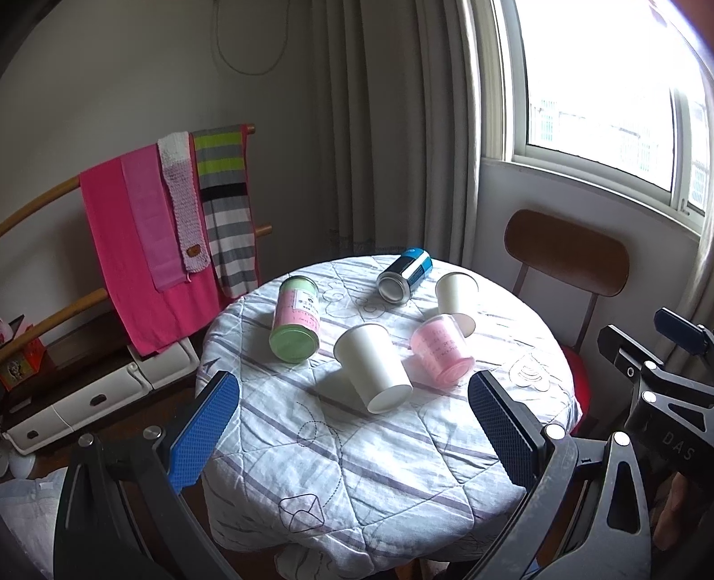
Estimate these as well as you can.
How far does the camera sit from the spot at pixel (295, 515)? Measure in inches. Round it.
7 in

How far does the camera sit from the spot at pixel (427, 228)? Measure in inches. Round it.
40 in

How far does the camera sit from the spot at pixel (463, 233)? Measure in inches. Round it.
37 in

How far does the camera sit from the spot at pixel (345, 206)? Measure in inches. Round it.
53 in

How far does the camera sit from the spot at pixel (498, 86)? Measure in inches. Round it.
26 in

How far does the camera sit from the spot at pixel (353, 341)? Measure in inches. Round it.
12 in

